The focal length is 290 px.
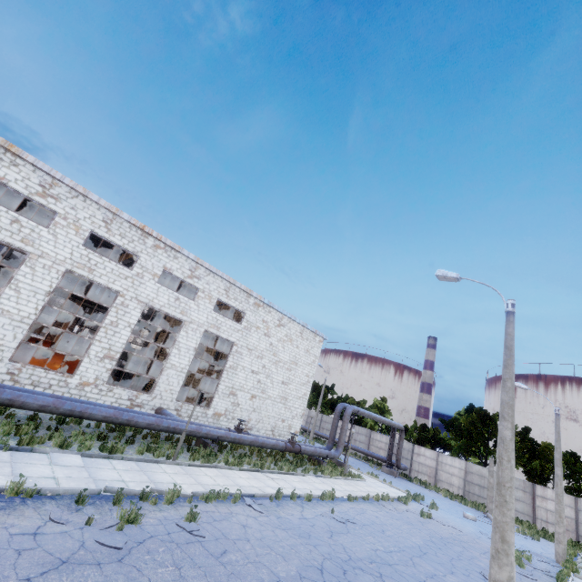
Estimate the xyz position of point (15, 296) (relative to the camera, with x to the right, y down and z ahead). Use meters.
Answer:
(-13.53, 0.29, 14.31)

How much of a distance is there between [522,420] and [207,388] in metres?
94.0

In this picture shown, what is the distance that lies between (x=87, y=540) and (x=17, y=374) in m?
12.0

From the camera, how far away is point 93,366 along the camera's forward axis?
16.4 meters

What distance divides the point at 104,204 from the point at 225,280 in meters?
9.23

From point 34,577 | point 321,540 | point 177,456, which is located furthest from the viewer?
point 177,456

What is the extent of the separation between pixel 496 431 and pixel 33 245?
42.3m

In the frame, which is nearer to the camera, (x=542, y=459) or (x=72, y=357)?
(x=72, y=357)

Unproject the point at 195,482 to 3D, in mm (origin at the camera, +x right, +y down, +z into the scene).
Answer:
(-3825, 7632, 11602)

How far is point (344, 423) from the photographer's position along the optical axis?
1012 inches

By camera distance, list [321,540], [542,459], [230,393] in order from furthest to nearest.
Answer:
[542,459] → [230,393] → [321,540]

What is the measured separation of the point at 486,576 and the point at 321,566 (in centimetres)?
813

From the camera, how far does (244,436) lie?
59.4ft

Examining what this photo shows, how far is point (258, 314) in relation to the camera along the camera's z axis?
24891 millimetres

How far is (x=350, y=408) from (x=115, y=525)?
72.3 ft

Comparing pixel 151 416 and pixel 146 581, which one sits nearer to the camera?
pixel 146 581

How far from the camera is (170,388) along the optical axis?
19375mm

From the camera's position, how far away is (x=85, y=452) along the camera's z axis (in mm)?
11086

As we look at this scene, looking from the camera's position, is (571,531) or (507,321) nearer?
(507,321)

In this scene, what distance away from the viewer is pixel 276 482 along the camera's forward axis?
1510 centimetres

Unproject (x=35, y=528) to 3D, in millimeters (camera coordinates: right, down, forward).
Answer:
(-5412, 5028, 6152)

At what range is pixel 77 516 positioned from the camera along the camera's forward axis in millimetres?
6969

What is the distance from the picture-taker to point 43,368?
15.0m
